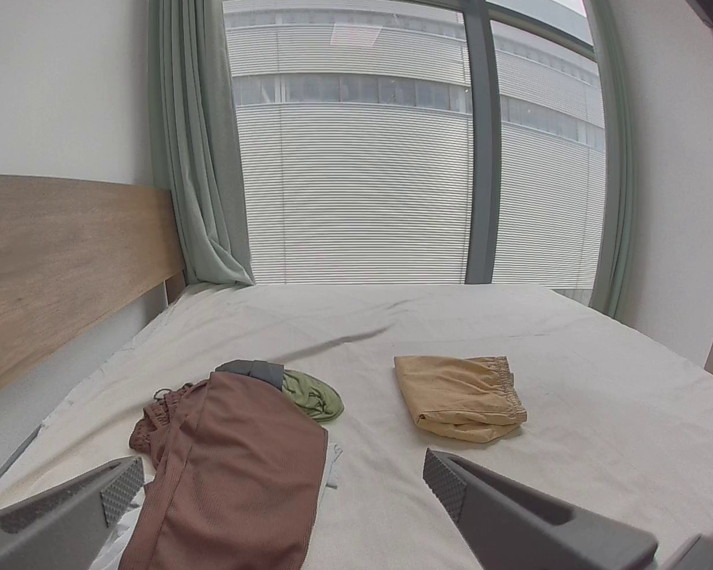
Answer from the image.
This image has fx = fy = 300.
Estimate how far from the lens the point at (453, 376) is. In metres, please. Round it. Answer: 0.62 metres
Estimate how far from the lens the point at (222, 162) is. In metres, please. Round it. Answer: 1.20 metres
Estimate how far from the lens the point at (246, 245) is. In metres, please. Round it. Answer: 1.35 metres
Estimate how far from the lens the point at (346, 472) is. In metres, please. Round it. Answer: 0.41 metres
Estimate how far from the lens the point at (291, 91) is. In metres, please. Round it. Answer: 1.34 metres
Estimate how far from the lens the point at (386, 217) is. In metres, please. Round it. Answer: 1.58 metres
